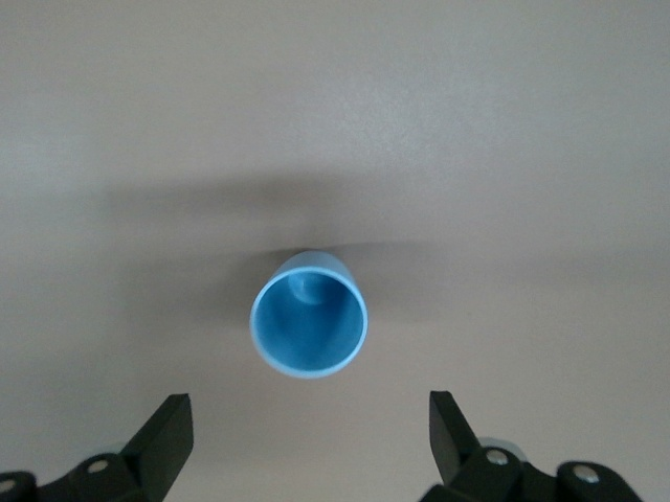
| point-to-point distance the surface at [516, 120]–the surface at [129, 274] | 14.9 in |
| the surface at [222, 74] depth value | 13.4 in |
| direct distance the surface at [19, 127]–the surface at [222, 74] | 7.2 in |
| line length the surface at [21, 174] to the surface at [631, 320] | 23.2 in |
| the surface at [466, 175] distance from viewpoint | 14.3 in |
